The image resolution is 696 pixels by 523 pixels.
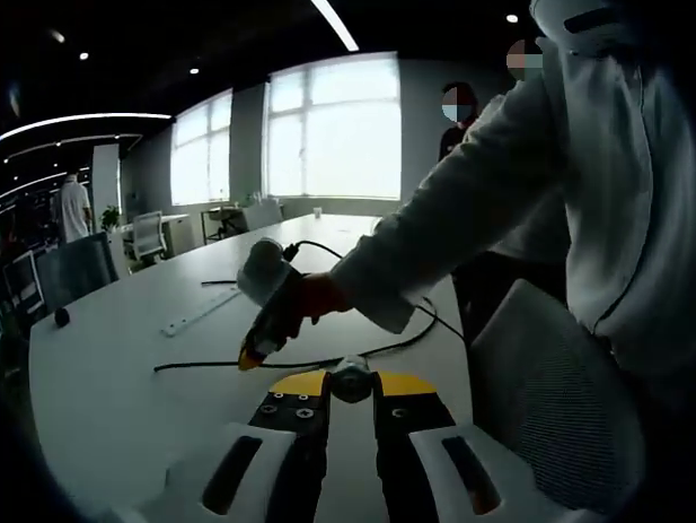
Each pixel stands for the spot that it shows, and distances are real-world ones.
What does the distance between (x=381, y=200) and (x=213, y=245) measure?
175.5 cm

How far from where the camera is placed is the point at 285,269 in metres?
0.273

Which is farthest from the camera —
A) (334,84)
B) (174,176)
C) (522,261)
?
(174,176)

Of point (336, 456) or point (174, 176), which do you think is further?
point (174, 176)

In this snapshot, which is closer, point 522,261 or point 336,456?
point 336,456

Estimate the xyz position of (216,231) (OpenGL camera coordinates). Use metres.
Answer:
(-1.980, 0.461, -3.171)

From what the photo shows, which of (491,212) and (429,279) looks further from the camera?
(429,279)

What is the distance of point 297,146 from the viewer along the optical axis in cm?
259.8

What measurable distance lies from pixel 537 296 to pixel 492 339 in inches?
4.21

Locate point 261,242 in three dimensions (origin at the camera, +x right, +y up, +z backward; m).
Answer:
(-0.100, 0.022, -0.260)

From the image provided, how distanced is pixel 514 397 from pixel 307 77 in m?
3.320

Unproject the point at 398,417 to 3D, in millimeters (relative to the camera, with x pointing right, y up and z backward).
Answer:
(17, -53, -68)

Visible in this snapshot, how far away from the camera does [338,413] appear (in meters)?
0.271

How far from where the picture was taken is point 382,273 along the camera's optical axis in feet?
0.901

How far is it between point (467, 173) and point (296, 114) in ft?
9.634

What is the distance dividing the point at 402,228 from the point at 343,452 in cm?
27.4

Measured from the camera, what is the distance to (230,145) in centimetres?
285.4

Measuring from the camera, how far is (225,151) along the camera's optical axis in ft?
9.822

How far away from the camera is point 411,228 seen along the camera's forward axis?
26.4 cm

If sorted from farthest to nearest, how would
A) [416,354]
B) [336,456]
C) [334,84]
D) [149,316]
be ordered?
[334,84], [149,316], [416,354], [336,456]

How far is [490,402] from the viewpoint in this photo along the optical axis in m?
0.256

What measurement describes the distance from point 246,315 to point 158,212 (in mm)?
3095

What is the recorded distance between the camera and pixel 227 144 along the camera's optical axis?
116.12 inches
